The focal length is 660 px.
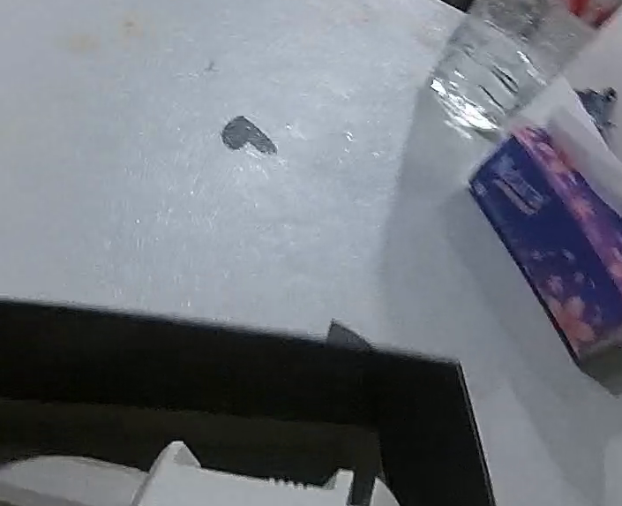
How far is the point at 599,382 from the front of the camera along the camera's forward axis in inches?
12.92

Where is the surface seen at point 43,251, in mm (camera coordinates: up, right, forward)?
(4, -92, 216)

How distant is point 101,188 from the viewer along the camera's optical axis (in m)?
0.245

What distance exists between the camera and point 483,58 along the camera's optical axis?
39.3cm

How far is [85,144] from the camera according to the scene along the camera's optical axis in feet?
0.837

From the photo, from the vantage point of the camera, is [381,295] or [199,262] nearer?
[199,262]

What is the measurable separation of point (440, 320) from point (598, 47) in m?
1.707

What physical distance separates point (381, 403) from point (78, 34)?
231 mm

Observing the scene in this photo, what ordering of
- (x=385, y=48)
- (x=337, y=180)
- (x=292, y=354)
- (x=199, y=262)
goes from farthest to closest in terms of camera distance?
(x=385, y=48), (x=337, y=180), (x=199, y=262), (x=292, y=354)

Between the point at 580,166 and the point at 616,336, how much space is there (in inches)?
3.48

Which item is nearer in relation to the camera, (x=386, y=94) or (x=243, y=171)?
(x=243, y=171)

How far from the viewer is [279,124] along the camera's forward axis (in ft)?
1.055

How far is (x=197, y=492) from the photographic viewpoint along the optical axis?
110 mm

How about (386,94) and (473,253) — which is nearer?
(473,253)

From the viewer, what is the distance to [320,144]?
1.073ft

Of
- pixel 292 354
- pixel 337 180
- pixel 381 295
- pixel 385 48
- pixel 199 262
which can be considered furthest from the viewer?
pixel 385 48

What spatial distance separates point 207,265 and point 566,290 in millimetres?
187

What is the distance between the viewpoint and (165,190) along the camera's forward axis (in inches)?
10.21

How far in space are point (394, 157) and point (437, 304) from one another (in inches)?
3.70

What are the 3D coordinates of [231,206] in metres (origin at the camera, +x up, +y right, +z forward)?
(0.020, -0.032, 0.271)

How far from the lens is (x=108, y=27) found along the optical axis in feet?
1.022

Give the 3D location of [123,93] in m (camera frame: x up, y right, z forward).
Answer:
(0.075, -0.082, 0.285)

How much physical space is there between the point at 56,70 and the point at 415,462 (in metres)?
0.225
